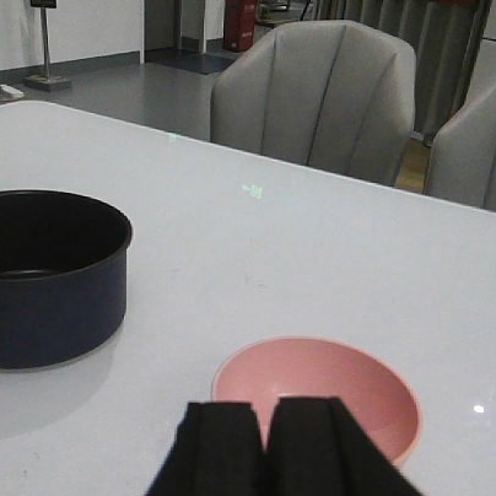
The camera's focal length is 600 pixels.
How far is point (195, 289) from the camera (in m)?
0.608
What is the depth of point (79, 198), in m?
0.571
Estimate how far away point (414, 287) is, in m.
0.656
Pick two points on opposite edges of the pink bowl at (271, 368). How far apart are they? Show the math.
Real size ≈ 13.5 cm
Edges: (215, 376), (419, 413)
Size in pixels = √((419 − 215)² + (413 − 376)²) = 207 px
